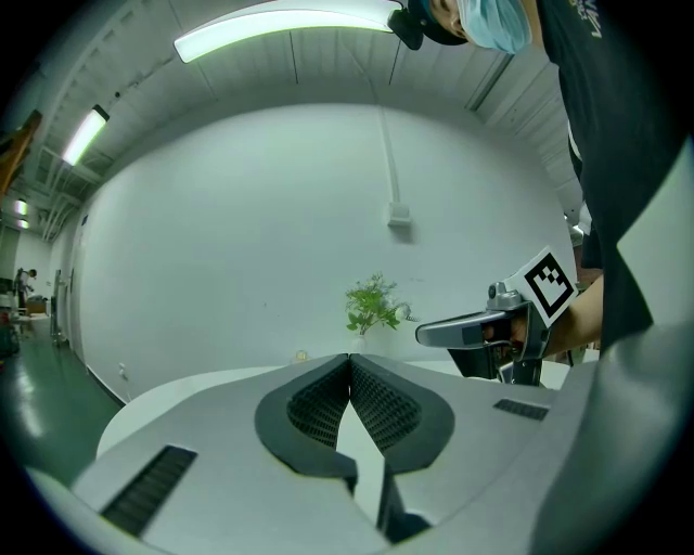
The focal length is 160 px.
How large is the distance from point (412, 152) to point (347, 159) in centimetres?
37.3

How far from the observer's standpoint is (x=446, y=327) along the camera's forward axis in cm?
16.0

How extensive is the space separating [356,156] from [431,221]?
0.483 meters

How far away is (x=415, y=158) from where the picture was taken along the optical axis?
729mm

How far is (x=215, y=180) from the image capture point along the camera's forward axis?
0.668 m

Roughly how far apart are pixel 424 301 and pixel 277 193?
79.6 centimetres

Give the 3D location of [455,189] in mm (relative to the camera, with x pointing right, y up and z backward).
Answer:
(575, 465, -723)

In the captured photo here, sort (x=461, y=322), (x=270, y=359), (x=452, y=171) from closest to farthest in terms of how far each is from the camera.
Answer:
(x=461, y=322)
(x=270, y=359)
(x=452, y=171)

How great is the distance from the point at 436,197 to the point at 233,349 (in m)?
1.145

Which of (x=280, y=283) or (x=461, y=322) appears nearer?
(x=461, y=322)

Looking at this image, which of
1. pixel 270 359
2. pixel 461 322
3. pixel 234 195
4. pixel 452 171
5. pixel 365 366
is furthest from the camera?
pixel 452 171

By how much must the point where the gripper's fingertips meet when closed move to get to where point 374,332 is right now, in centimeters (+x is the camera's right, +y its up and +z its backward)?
(9.0, -15.7, -47.6)

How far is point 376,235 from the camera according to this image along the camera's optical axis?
652mm

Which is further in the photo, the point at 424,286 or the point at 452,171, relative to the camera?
the point at 452,171

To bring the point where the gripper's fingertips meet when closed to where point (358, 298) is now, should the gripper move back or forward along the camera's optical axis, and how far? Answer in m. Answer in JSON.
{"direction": "forward", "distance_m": 0.409}

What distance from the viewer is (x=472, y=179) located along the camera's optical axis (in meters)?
0.747

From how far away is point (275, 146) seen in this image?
27.82 inches

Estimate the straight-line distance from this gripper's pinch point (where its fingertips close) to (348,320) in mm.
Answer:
499

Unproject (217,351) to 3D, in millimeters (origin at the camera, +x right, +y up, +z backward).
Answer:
(-562, -327, -555)

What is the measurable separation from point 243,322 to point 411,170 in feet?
3.414

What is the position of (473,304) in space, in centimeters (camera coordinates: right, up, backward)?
(58.2, -13.2, -65.0)

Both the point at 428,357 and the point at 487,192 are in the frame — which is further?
the point at 487,192

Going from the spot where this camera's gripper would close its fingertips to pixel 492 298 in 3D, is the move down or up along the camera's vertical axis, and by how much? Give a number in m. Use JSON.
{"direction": "up", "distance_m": 0.023}

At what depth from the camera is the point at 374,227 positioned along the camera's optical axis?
2.154 feet

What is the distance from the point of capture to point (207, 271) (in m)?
0.601

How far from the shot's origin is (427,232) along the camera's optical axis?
2.208 ft

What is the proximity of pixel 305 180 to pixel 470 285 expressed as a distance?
903 millimetres
